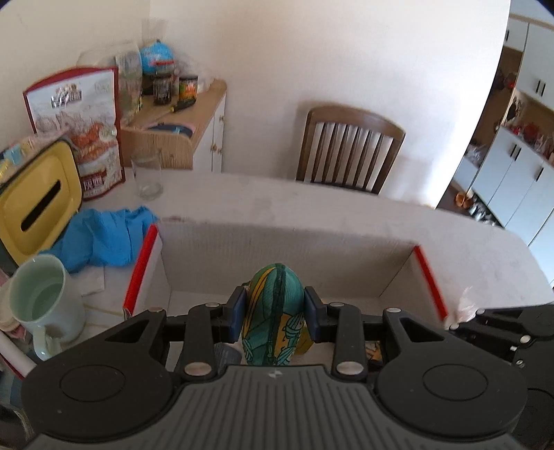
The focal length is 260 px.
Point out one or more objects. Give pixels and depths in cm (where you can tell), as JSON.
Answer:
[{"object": "yellow-lidded bin", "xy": [38, 204]}, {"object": "glass", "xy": [147, 177]}, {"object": "green patterned plush charm", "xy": [275, 305], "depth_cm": 12.7}, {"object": "pale green mug", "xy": [45, 301]}, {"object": "cluttered cabinet", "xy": [194, 132]}, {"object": "blue cloth", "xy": [104, 235], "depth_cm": 28.0}]

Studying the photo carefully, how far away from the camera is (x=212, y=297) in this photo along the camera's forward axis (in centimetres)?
29.5

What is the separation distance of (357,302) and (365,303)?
0.011 meters

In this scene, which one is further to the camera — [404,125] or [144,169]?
[404,125]

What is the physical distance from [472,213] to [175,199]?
8.900ft

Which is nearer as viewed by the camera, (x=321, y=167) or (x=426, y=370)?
(x=426, y=370)

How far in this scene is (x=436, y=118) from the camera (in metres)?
1.000

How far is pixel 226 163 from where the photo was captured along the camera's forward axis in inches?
45.70

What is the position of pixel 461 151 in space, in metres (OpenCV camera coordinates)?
(1.036, -0.440, 1.122)

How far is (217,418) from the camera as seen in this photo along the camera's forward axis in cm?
4.2

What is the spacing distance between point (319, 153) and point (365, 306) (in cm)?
85.7

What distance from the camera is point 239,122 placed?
1.029 m

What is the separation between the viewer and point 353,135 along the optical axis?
1.032 meters

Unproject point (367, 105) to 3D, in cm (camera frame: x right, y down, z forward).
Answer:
(40.4, -54.5, 98.3)

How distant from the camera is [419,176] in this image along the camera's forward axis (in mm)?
1244

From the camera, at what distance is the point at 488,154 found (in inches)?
74.10

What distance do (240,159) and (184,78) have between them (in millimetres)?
502

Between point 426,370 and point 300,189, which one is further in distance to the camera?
point 300,189
